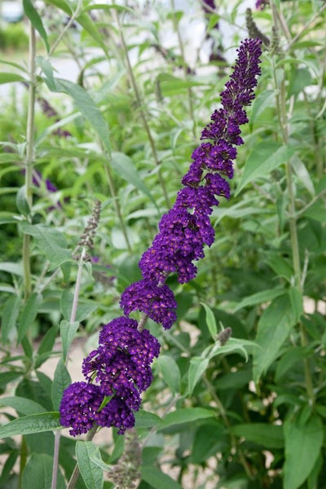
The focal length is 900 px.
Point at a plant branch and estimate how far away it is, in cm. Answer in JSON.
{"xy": [29, 155], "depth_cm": 70.9}
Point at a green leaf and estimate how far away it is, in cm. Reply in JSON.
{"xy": [272, 333], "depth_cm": 72.9}
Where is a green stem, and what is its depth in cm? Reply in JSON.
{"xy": [292, 218], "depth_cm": 75.9}
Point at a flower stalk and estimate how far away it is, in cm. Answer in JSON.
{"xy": [158, 264], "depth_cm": 52.1}
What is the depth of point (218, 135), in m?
0.537
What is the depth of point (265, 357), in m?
0.714
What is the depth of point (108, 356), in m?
0.515
